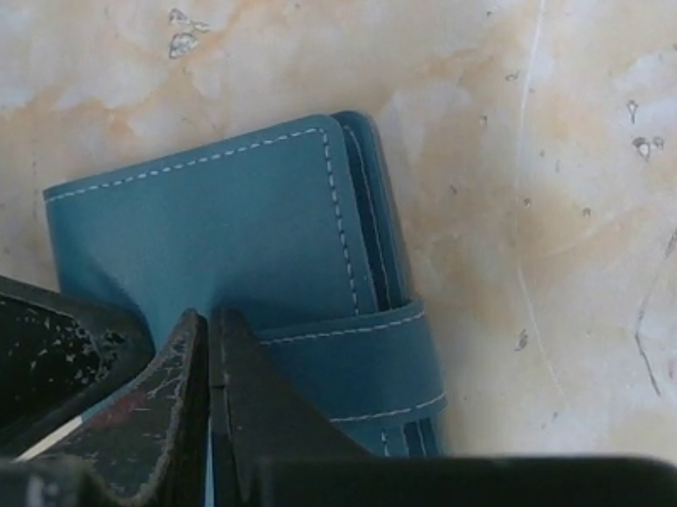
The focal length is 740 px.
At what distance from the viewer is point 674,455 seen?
0.145 m

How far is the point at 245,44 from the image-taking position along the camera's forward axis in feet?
0.548

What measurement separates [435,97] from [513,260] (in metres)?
0.037

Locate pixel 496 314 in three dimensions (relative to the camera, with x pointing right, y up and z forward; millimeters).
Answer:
(31, -12, 153)

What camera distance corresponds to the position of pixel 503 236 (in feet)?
0.500

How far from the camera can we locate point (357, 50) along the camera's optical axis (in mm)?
159

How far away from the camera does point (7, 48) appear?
188mm

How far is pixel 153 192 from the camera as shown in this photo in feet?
0.512

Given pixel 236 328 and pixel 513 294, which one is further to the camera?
pixel 513 294

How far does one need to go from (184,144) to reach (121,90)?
2.3cm

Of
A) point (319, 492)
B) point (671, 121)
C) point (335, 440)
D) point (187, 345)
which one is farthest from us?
point (671, 121)

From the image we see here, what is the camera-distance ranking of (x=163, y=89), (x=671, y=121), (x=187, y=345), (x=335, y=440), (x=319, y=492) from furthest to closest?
(x=163, y=89) → (x=671, y=121) → (x=187, y=345) → (x=335, y=440) → (x=319, y=492)

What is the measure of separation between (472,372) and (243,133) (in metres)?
0.072

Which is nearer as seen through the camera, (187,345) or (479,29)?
(187,345)

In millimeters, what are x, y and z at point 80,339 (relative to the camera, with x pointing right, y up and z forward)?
(-53, -18, 146)

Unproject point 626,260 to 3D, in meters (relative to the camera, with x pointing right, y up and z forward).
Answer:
(0.053, -0.001, 0.146)

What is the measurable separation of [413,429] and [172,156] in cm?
7.5

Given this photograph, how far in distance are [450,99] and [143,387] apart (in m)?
0.089

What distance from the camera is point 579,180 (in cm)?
14.8

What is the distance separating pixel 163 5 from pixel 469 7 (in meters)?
0.073

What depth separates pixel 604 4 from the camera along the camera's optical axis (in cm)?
14.5

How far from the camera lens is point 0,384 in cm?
13.3

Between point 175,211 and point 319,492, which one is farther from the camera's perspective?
point 175,211
